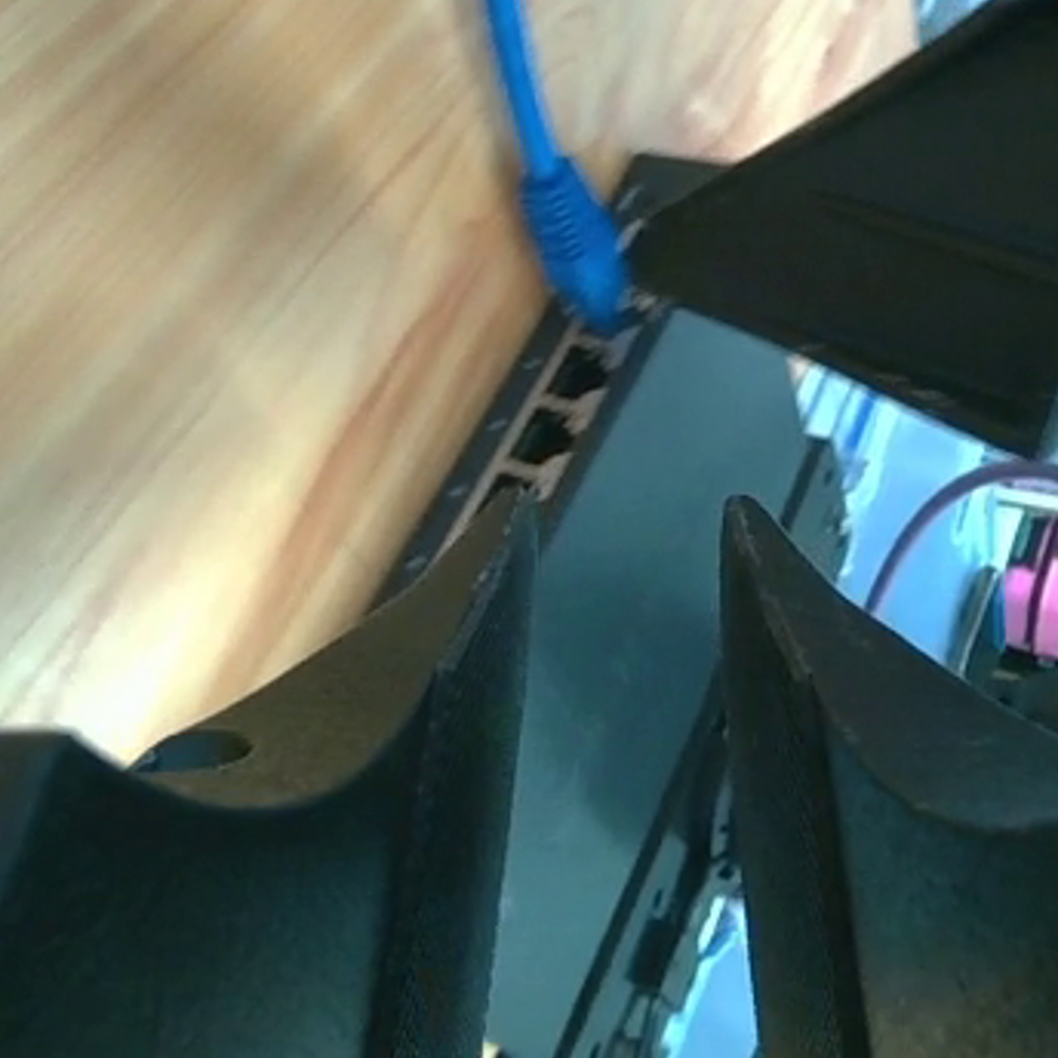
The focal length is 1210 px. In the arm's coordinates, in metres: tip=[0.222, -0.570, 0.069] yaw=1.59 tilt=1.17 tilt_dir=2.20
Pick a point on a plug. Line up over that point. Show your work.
Plug: pixel (582, 272)
Spot straight below the gripper: (286, 448)
Gap right in the picture ≈ 0.060 m
Gap up in the picture ≈ 0.015 m
Picture right, in the arm's axes = (cos(yaw), sin(yaw)) = (cos(1.59), sin(1.59)) = (-0.019, 1.000)
Picture up, in the arm's axes = (-sin(yaw), cos(yaw)) = (-1.000, -0.019)
Move = gap right * picture right + gap up * picture up = 0.060 * (-0.019, 1.000) + 0.015 * (-1.000, -0.019) = (-0.016, 0.060) m
New position = tip + move = (0.222, -0.570) + (-0.016, 0.060) = (0.206, -0.510) m
Distance to move = sqrt((-0.016)^2 + 0.060^2) = 0.062 m
Lined up before the move (within 0.02 m)? 0.062 >= 0.02, so no
